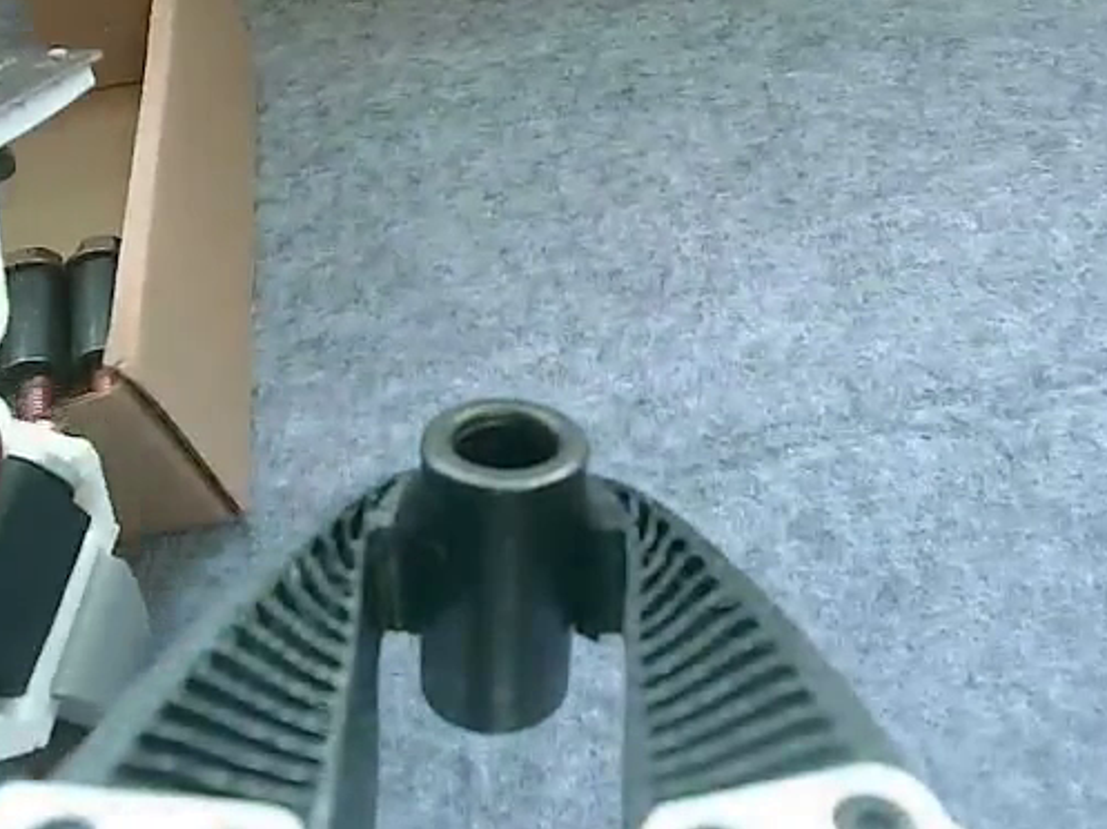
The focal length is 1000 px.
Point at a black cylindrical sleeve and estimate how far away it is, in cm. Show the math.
Position in the image: (495, 564)
Endpoints: (483, 729), (501, 402)
Span in the image = √((501 - 483)² + (729 - 402)²) = 327 px
True span ≈ 3.9 cm
Distance = focal length × true span / span in the image = 1000 × 3.9 / 327 = 11.9 cm
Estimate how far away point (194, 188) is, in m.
0.26
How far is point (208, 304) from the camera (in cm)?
24.9
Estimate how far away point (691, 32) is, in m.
0.34
